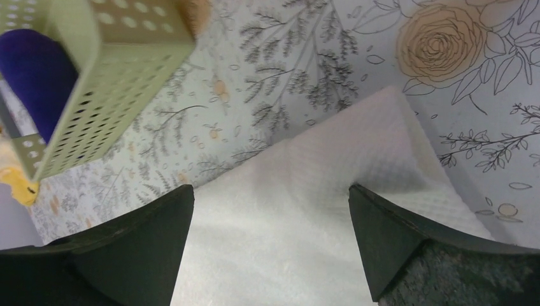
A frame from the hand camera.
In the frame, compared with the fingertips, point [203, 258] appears lower.
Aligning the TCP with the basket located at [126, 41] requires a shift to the left.
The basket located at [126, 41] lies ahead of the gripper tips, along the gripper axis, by 0.09 m.
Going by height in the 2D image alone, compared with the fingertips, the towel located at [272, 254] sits lower.
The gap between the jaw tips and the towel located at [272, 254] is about 0.10 m.
